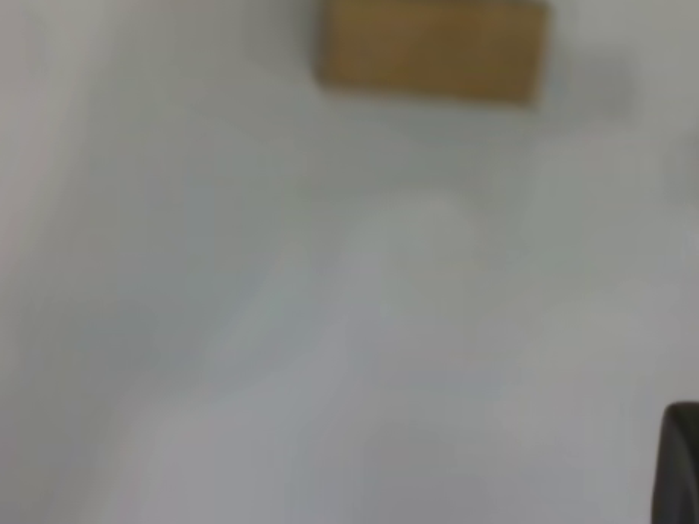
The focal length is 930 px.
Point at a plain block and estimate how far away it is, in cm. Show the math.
Position in the image: (432, 37)
Edges: (318, 26), (545, 49)
Size in pixels = √((545 − 318)² + (49 − 26)²) = 228 px
Real size ≈ 6.3 cm
Depth = focal length × real size ÷ size in pixels = 930 × 6.3 ÷ 228 = 25.7 cm
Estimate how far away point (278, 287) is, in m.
0.30
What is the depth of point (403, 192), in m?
0.30
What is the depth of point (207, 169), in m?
0.28
